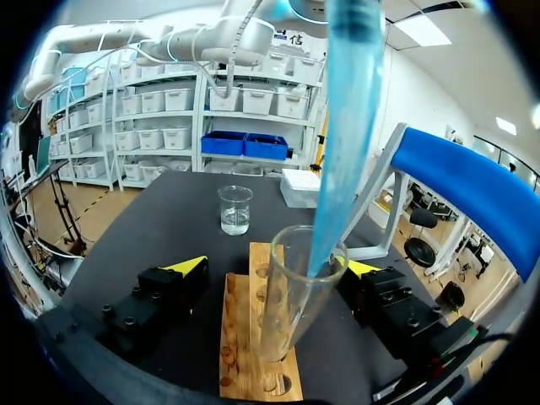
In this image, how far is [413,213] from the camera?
1.036 meters

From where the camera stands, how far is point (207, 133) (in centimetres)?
186.0

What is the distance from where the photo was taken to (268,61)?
132.1 cm

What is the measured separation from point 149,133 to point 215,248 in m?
1.867

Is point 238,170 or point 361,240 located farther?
point 238,170

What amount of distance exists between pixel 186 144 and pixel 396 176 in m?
1.929

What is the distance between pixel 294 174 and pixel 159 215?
385mm

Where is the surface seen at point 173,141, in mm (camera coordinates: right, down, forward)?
(-1054, -588, 1594)

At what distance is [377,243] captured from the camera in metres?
0.375

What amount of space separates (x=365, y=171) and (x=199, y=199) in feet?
8.823

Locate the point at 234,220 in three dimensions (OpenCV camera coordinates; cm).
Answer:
(-7.3, 4.4, 32.8)

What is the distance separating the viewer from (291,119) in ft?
5.105

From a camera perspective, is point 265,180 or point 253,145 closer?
point 265,180

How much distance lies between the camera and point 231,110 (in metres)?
1.498

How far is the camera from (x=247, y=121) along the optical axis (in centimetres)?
202.6

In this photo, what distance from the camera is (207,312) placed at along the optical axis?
19.2 centimetres

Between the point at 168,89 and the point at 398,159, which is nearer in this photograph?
the point at 398,159

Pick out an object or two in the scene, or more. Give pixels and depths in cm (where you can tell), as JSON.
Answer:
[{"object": "clear test tube", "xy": [283, 313]}, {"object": "rack", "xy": [240, 337], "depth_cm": 15.9}]
